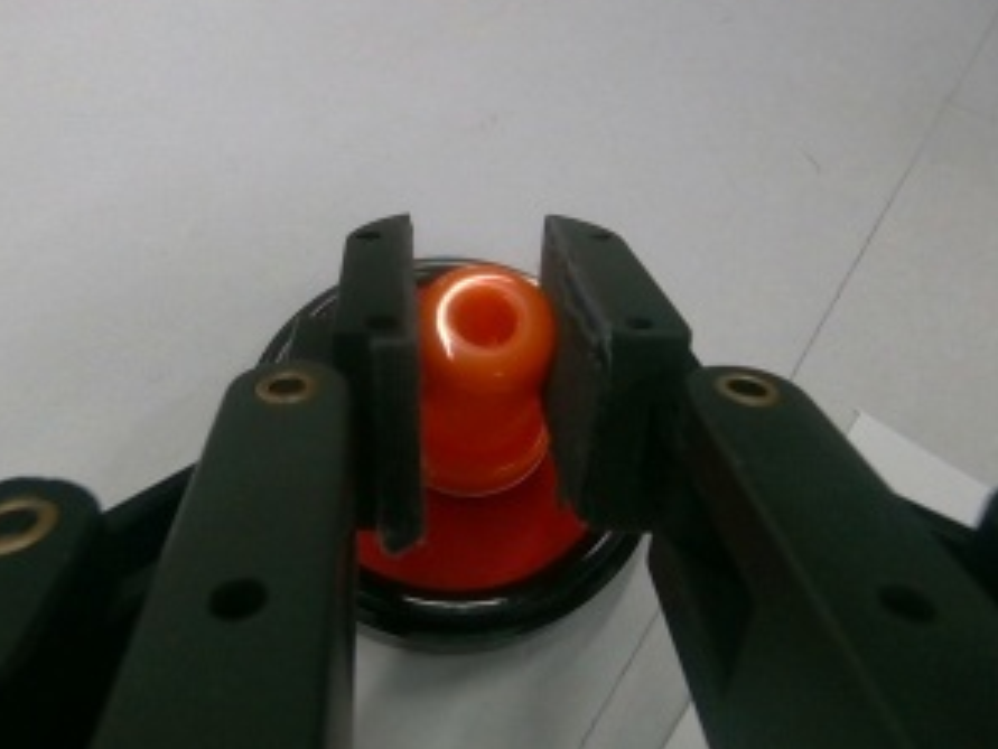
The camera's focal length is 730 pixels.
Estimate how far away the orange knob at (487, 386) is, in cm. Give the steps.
Physical size ≈ 3.2 cm
Endpoints: (487, 267), (487, 492)
Apparent size = 492 - 267 = 225 px
Depth = focal length · physical size / apparent size = 730 · 3.2 / 225 = 10.4 cm
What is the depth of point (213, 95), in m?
0.18
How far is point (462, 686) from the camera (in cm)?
10.8
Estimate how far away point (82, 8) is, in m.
0.20
